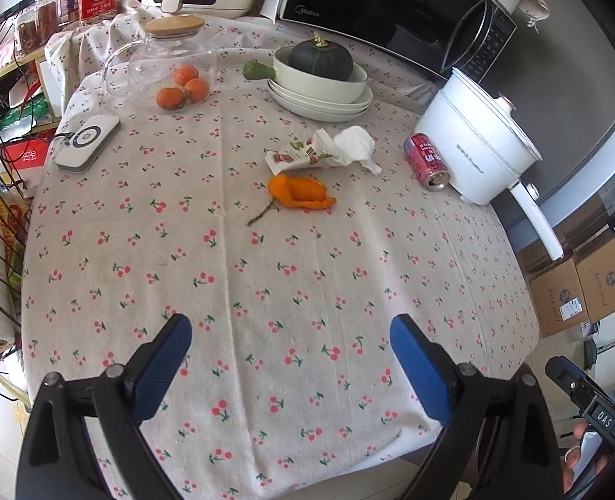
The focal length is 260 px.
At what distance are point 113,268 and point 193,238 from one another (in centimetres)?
8.1

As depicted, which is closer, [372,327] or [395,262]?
[372,327]

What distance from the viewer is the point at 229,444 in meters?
0.147

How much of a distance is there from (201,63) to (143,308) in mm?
382

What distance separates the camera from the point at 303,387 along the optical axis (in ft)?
0.617

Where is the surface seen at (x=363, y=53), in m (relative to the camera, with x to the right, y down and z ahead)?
(0.116, -0.374, 0.373)

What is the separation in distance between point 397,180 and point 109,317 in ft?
1.246

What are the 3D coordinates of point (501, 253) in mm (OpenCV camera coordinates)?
(369, 8, 379)

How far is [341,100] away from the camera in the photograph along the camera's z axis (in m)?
0.315

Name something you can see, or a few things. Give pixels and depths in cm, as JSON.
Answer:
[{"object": "orange peel", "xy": [301, 192], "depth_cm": 25.4}]

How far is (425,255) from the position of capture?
0.947ft

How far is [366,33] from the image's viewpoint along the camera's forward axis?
0.315 meters

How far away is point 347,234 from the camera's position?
0.275 meters

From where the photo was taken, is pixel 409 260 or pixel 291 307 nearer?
pixel 291 307

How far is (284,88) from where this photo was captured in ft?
1.025

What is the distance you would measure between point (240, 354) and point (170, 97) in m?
0.321

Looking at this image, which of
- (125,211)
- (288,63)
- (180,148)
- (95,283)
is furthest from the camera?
(288,63)

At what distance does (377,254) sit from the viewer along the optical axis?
0.269 meters
